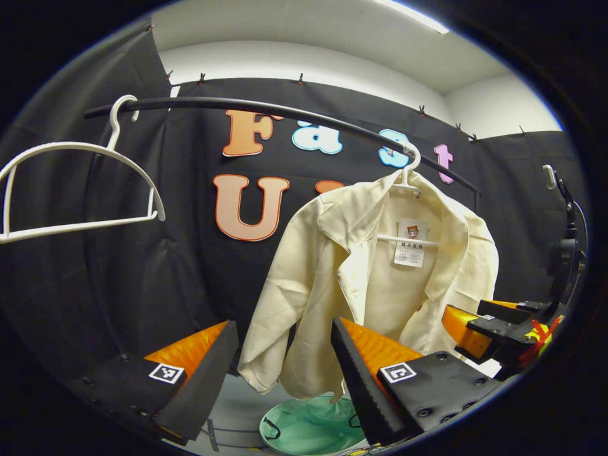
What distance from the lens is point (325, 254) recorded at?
334 mm

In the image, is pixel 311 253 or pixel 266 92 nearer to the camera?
pixel 311 253

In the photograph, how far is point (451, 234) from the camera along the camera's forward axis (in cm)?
26.8

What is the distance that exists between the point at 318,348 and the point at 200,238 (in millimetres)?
762

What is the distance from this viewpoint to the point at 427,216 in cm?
31.0

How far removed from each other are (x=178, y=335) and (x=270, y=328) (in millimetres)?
757

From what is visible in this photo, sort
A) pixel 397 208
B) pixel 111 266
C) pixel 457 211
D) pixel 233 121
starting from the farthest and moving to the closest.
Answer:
pixel 233 121, pixel 111 266, pixel 397 208, pixel 457 211

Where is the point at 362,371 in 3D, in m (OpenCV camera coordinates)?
(0.030, 0.076, 0.070)

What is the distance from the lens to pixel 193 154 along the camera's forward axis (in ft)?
2.62

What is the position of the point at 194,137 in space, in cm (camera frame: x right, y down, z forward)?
(-52.1, -50.8, 78.7)

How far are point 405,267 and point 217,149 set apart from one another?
882 mm

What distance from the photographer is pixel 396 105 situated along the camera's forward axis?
895mm

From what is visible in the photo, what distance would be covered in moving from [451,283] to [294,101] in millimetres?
1057

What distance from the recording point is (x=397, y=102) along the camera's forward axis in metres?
0.93

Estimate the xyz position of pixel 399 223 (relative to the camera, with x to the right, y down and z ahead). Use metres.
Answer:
(0.170, -0.010, 0.332)

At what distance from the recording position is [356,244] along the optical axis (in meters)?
0.31

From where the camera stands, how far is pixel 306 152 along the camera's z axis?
85.1 centimetres

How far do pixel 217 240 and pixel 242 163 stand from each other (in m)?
0.41

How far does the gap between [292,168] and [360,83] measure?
32.07 inches

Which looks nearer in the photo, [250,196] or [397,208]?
[397,208]

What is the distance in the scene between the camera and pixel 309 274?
0.36 metres

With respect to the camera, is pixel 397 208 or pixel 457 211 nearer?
pixel 457 211

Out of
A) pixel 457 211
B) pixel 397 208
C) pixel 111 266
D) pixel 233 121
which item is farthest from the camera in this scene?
pixel 233 121
